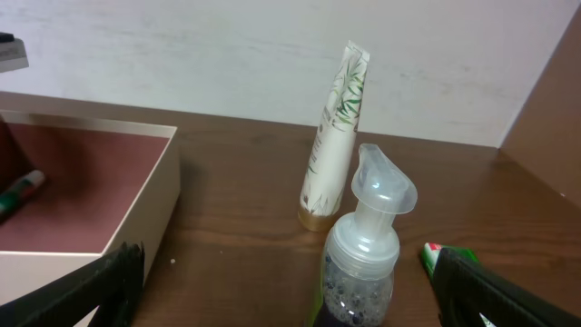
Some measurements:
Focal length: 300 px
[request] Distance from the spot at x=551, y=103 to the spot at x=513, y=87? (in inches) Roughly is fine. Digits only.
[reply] 3
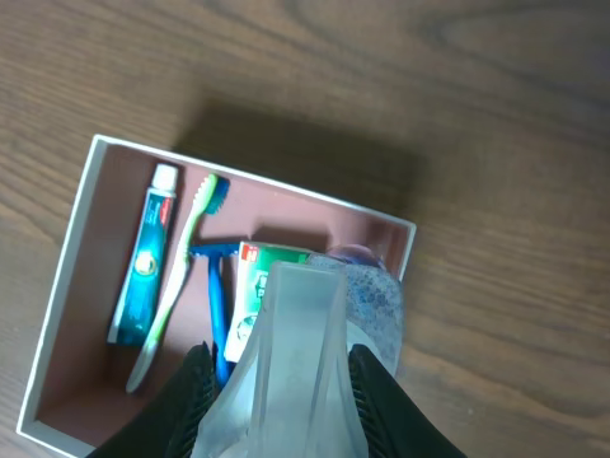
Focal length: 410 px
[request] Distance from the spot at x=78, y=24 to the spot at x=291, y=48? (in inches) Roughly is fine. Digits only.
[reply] 7
